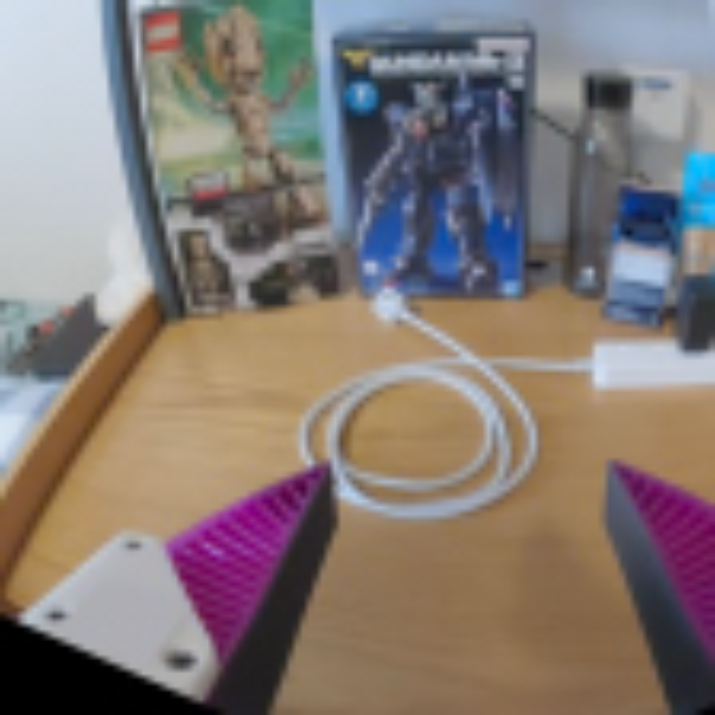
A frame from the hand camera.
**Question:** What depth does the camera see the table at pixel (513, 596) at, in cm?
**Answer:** Roughly 34 cm.

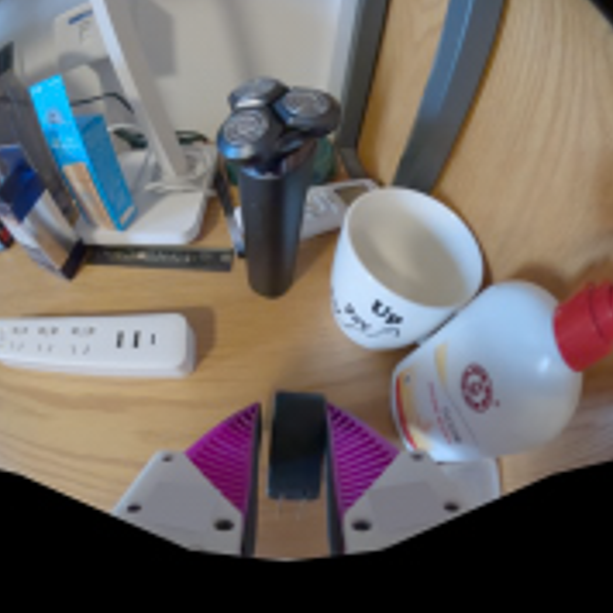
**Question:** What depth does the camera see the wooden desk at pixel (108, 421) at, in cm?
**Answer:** Roughly 18 cm.

